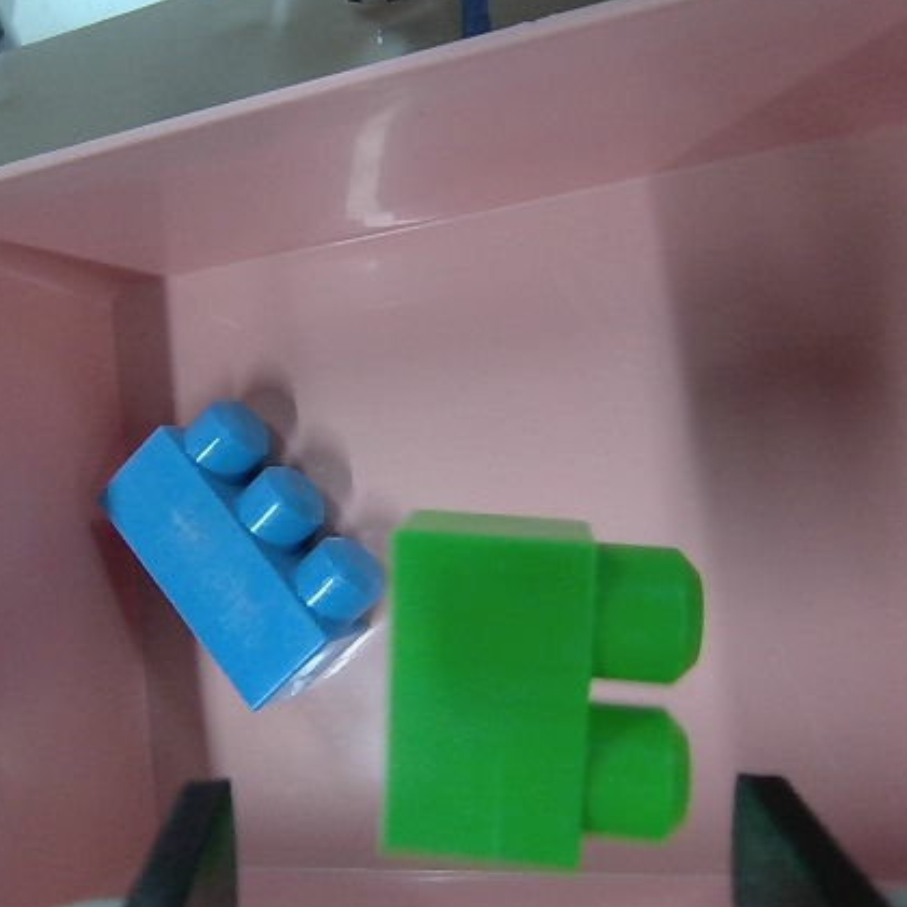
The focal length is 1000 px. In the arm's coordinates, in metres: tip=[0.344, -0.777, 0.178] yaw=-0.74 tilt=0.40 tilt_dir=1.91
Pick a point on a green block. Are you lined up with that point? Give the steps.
Green block: at (515, 610)
Where the gripper would land: (483, 821)
Error right in the image: about 0.007 m
Error up in the image: about 0.034 m
Image right, in the arm's axes = (cos(yaw), sin(yaw)) = (cos(-0.74), sin(-0.74)) = (0.738, -0.674)
Image up, in the arm's axes = (-sin(yaw), cos(yaw)) = (0.674, 0.738)
Move = error right * image right + error up * image up = 0.007 * (0.738, -0.674) + 0.034 * (0.674, 0.738) = (0.028, 0.020) m
Goal = tip + move = (0.344, -0.777) + (0.028, 0.020) = (0.372, -0.757) m
Distance to move = sqrt(0.028^2 + 0.020^2) = 0.034 m
Lined up (within 0.02 m)? 0.034 >= 0.02, so no
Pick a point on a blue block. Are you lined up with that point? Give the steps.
Blue block: at (217, 530)
Where the gripper would land: (483, 821)
Error right in the image: about -0.129 m
Error up in the image: about 0.050 m
Image right, in the arm's axes = (cos(yaw), sin(yaw)) = (cos(-0.74), sin(-0.74)) = (0.738, -0.674)
Image up, in the arm's axes = (-sin(yaw), cos(yaw)) = (0.674, 0.738)
Move = error right * image right + error up * image up = -0.129 * (0.738, -0.674) + 0.050 * (0.674, 0.738) = (-0.062, 0.124) m
Goal = tip + move = (0.344, -0.777) + (-0.062, 0.124) = (0.282, -0.653) m
Distance to move = sqrt((-0.062)^2 + 0.124^2) = 0.139 m
Lined up (within 0.02 m)? 0.139 >= 0.02, so no
